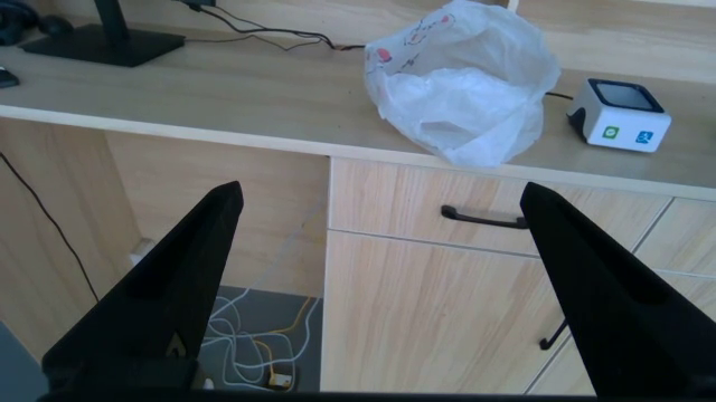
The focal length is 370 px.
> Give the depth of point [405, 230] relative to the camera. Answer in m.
roughly 0.559 m
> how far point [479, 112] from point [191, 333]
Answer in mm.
roughly 407 mm
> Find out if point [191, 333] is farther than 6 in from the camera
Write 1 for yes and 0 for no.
0
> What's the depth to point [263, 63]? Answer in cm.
roughly 72.1 cm
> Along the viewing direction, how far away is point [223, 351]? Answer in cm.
roughly 122.5 cm
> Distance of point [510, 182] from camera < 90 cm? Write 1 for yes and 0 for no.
1
